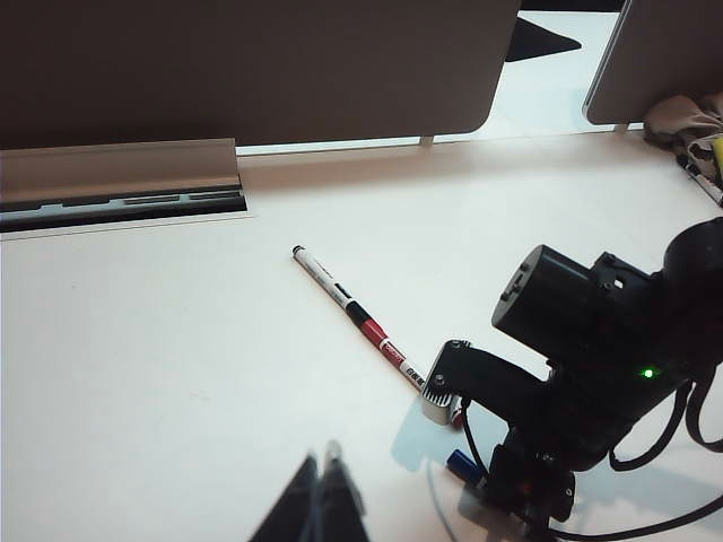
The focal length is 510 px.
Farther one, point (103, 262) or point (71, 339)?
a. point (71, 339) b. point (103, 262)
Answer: b.
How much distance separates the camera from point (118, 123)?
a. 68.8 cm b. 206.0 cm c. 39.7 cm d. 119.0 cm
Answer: a.
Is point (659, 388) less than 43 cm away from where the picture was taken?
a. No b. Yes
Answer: b.
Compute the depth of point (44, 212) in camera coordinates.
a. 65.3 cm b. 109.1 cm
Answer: a.
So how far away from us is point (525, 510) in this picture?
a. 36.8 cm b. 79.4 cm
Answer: a.
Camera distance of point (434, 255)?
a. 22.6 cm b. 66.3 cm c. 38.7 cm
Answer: b.
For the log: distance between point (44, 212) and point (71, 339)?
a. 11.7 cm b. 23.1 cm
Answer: b.
